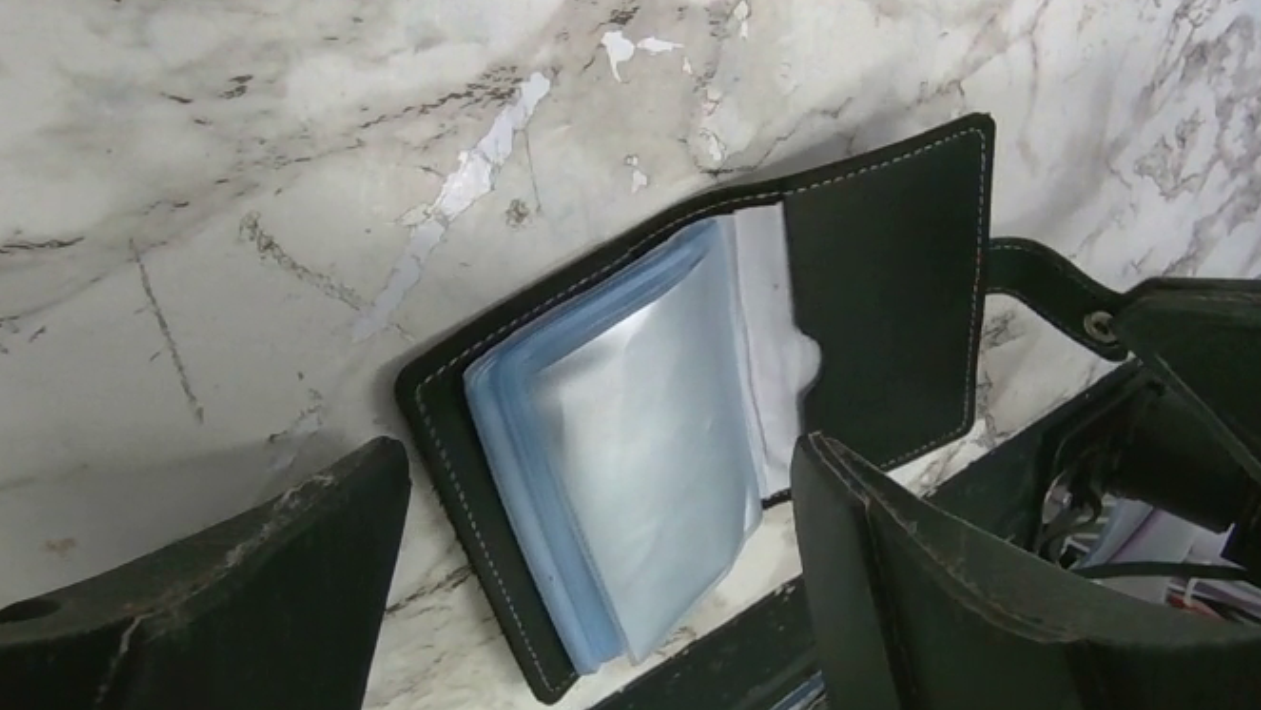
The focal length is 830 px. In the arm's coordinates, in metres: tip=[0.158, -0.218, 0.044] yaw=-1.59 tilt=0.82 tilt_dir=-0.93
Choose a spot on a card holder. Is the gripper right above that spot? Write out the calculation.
Card holder: at (885, 212)
Spot straight below the gripper: (532, 410)
Offset right in the image ≈ 0.093 m
Offset up in the image ≈ 0.029 m
Image right, in the arm's axes = (cos(yaw), sin(yaw)) = (cos(-1.59), sin(-1.59)) = (-0.019, -1.000)
Image up, in the arm's axes = (-sin(yaw), cos(yaw)) = (1.000, -0.019)
Move = offset right × image right + offset up × image up = 0.093 × (-0.019, -1.000) + 0.029 × (1.000, -0.019) = (0.027, -0.094) m
New position = tip + move = (0.158, -0.218) + (0.027, -0.094) = (0.185, -0.312) m
Length of the move = √(0.027² + (-0.094)²) = 0.098 m
Lined up (within 0.02 m)? 0.098 ≥ 0.02, so no
